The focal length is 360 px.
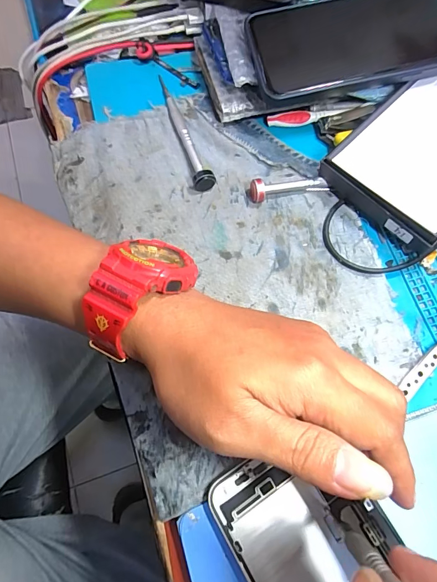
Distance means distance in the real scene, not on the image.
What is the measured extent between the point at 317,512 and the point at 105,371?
0.347 meters

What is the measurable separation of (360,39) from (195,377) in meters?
0.279

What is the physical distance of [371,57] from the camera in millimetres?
263

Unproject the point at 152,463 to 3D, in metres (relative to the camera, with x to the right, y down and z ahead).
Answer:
(-0.039, 0.103, 0.221)

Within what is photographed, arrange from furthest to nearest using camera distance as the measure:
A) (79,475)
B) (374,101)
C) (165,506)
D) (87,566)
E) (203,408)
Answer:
1. (79,475)
2. (87,566)
3. (374,101)
4. (165,506)
5. (203,408)

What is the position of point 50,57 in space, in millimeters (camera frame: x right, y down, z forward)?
(-151, -212, 339)

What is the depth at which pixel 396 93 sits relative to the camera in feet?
0.901

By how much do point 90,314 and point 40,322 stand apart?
1.046ft

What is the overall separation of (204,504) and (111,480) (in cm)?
86.8

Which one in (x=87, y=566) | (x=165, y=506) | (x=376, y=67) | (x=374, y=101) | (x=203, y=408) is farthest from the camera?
(x=87, y=566)

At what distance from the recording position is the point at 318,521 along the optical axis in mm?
204

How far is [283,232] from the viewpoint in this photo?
27.6cm

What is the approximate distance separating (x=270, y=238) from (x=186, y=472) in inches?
6.62

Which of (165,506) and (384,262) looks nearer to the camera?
(165,506)

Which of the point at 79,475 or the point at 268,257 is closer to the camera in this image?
the point at 268,257

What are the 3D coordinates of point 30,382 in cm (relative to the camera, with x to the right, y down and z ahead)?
(-22.1, 10.9, 45.0)

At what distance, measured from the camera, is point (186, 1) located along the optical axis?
1.056ft

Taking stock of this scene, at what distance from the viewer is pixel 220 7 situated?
1.018 feet

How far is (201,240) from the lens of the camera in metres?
0.273

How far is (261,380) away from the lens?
15.6 cm

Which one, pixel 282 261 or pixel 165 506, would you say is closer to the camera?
pixel 165 506

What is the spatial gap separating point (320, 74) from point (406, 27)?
0.085m

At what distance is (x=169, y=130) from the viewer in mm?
307
